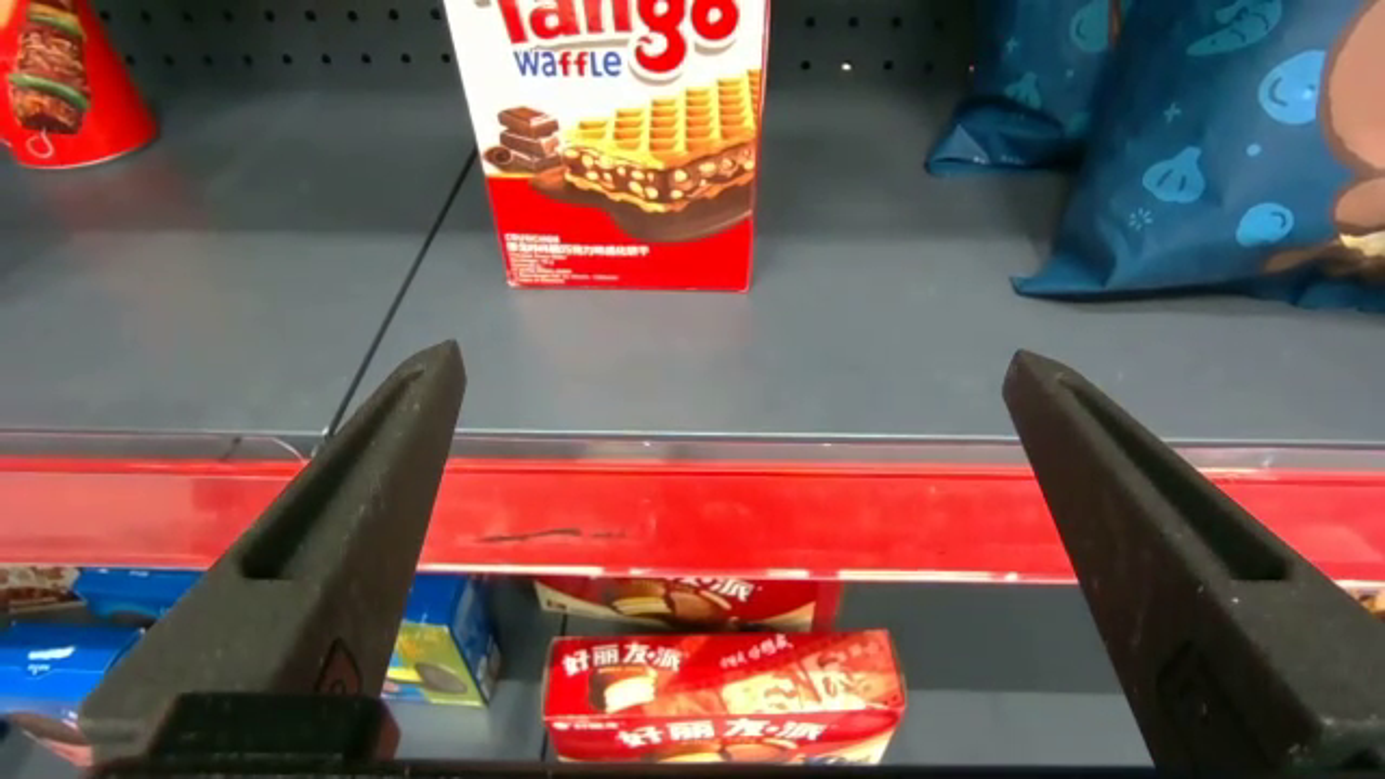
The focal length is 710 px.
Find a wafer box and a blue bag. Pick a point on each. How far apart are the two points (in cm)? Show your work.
Wafer box: pixel (613, 85), depth ~ 23.0 cm
Blue bag: pixel (1228, 195), depth ~ 23.8 cm
Gap across the image ~ 21.0 cm
Depth gap = 23.8 - 23.0 = 0.8 cm
Total distance = sqrt(gap across the image**2 + depth gap**2) = sqrt(21.0**2 + 0.8**2) = 21.0 cm
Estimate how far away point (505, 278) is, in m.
0.296
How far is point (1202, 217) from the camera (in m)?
0.244
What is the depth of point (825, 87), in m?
0.457
